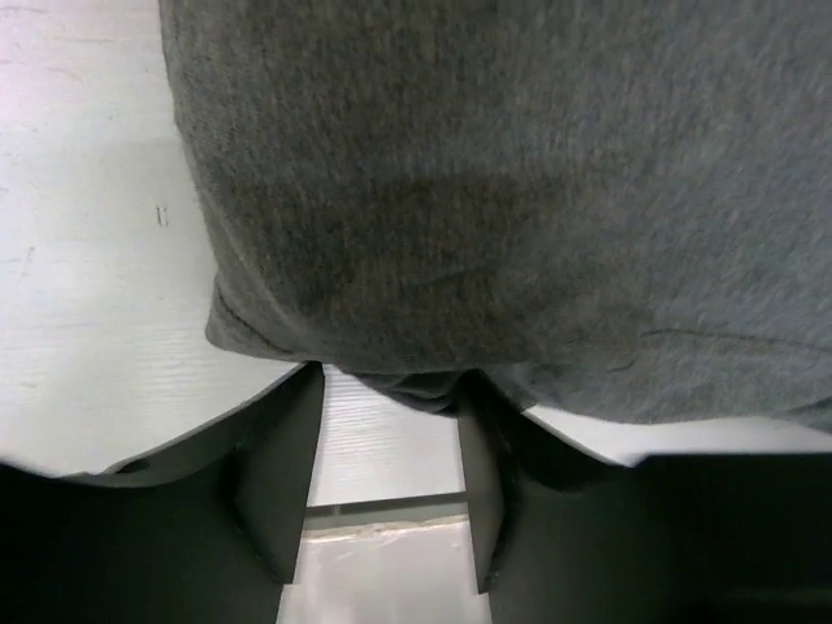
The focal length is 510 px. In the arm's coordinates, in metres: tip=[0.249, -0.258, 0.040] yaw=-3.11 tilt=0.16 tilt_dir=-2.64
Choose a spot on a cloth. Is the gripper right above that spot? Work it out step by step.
Cloth: pixel (567, 200)
Where the gripper would land: (387, 374)
Error right in the image ≈ 0.040 m
Error up in the image ≈ 0.058 m
Image right, in the arm's axes = (cos(yaw), sin(yaw)) = (cos(-3.11), sin(-3.11)) = (-1.000, -0.032)
Image up, in the arm's axes = (-sin(yaw), cos(yaw)) = (0.032, -1.000)
Move = error right * image right + error up * image up = 0.040 * (-1.000, -0.032) + 0.058 * (0.032, -1.000) = (-0.038, -0.059) m
New position = tip + move = (0.249, -0.258) + (-0.038, -0.059) = (0.211, -0.317) m
Distance to move = sqrt((-0.038)^2 + (-0.059)^2) = 0.070 m
Lined up (within 0.02 m)? 0.070 >= 0.02, so no
